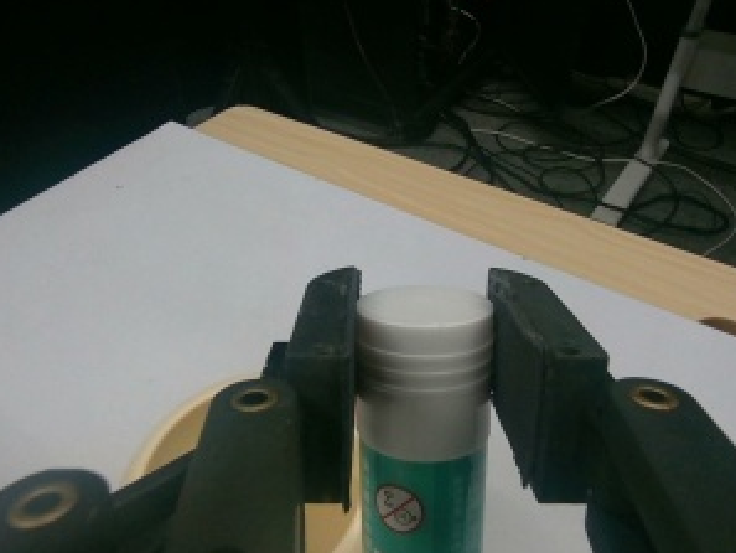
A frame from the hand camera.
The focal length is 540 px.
The distance between the lens and pixel column 707, row 313 is 38.0 centimetres.
Seen from the camera, the glue stick at column 422, row 482 lies at a depth of 8.0 centimetres.
The distance between the lens and pixel column 162, row 375 is 34.1 centimetres.
Measured from the camera, pixel column 343, row 244 is 42.2 centimetres away.
Measured from the camera, the closer of pixel column 174, row 427 and pixel column 53, row 427 is pixel column 174, row 427.
In the real scene, the glue stick at column 422, row 482 and pixel column 707, row 313 are separated by 38.1 centimetres, point to point.
Measured point to point, pixel column 261, row 229 and pixel column 162, row 375 are 14.8 centimetres apart.
